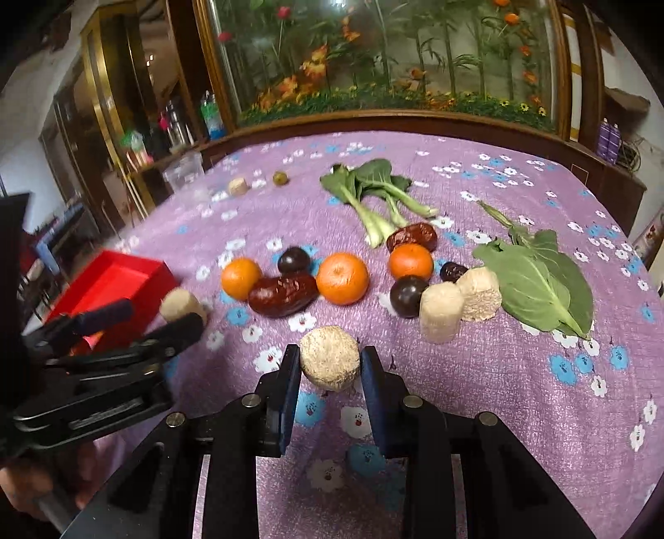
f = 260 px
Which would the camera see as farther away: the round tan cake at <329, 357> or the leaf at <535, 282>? Probably the leaf.
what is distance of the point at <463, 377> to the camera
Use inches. It's 5.2 in away.
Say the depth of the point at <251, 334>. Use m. Roughly 0.181 m.
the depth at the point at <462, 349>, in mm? The point at <462, 349> sits about 145 mm away.
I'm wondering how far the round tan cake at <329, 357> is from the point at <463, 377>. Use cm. It's about 8.6 cm.
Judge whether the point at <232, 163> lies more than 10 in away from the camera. yes
